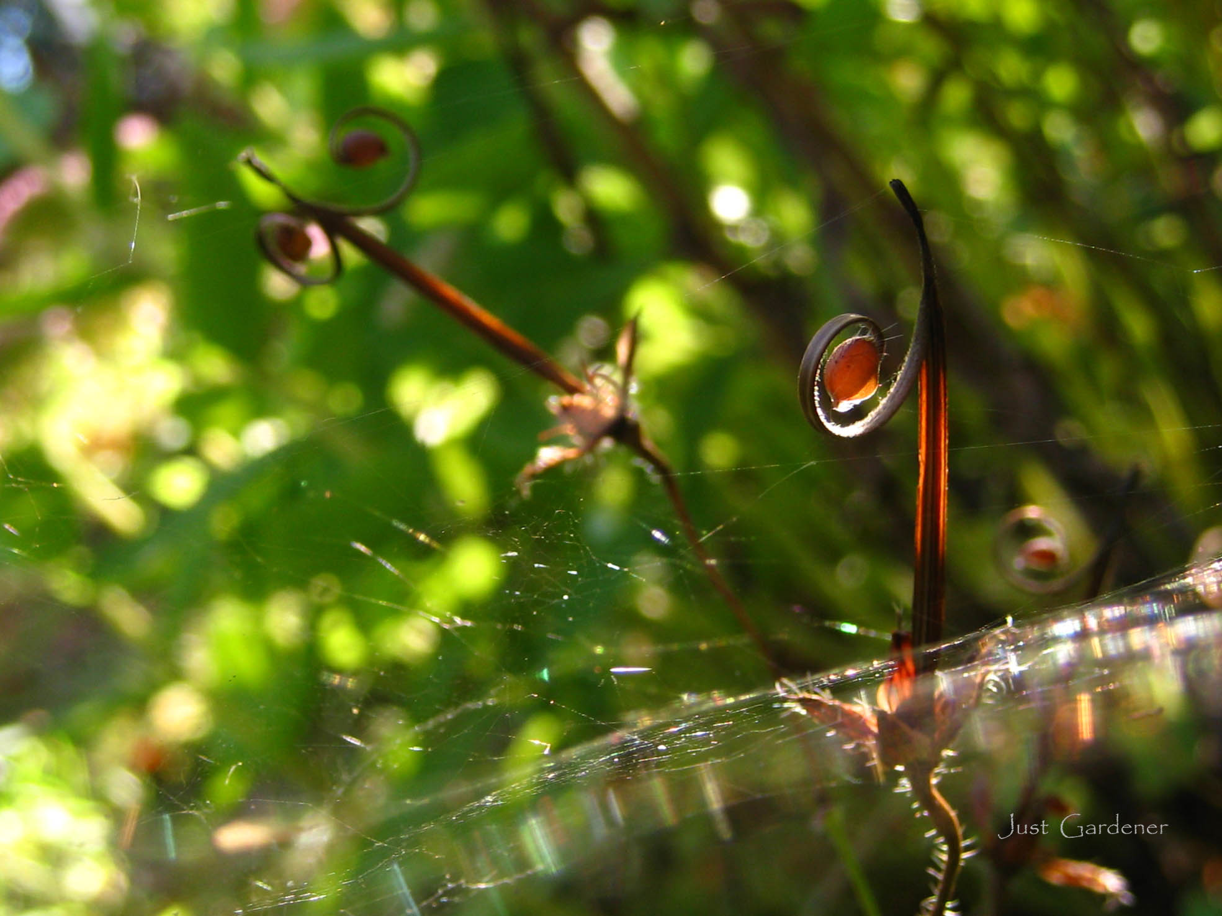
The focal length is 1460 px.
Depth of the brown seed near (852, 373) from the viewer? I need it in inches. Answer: 2 inches from the camera.
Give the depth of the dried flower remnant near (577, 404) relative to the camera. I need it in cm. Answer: Looks like 5 centimeters.
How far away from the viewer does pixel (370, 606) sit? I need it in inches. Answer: Depth: 2 inches.
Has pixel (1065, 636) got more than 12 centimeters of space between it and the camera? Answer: Nope.
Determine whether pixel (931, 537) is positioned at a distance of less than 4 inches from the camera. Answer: Yep.
